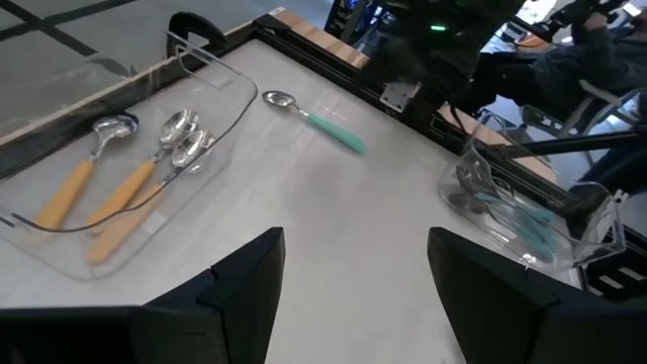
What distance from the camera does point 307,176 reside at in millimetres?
481

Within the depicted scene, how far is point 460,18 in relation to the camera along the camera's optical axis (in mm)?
388

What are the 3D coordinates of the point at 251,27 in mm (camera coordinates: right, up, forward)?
(-150, 312, 647)

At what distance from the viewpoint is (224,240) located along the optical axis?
1.220 ft

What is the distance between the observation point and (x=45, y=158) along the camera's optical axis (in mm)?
355

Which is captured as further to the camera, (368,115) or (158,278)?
(368,115)

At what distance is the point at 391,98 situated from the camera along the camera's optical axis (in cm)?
64.9

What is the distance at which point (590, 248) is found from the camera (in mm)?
545

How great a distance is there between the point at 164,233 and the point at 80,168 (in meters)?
0.114

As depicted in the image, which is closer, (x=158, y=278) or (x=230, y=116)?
(x=158, y=278)

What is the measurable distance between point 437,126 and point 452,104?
0.229ft

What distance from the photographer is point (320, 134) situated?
55.0 cm

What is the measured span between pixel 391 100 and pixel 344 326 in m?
0.448

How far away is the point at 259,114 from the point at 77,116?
0.237 m

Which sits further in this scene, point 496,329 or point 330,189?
point 330,189

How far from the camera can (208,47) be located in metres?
0.563

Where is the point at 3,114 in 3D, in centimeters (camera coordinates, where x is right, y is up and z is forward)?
(-36.0, 7.8, 36.1)

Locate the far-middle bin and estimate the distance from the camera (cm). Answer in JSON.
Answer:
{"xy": [238, 96], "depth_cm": 53.5}
